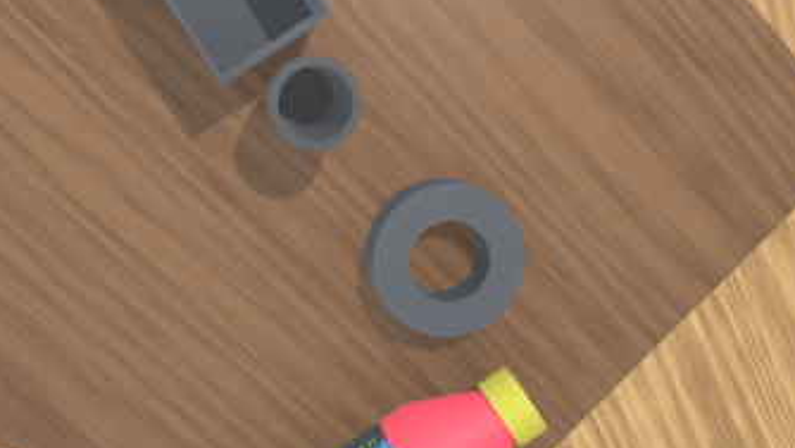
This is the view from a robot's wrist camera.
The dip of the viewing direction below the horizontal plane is 76 degrees.
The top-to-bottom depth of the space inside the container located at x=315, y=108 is 4.4 cm.
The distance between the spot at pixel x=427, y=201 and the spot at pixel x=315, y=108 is 5.5 cm.
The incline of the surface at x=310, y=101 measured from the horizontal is 0 degrees.
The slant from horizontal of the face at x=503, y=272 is 1 degree.
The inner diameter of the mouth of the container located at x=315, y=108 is 2.6 cm.
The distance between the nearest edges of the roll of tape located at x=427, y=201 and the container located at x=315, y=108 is 3.7 cm.
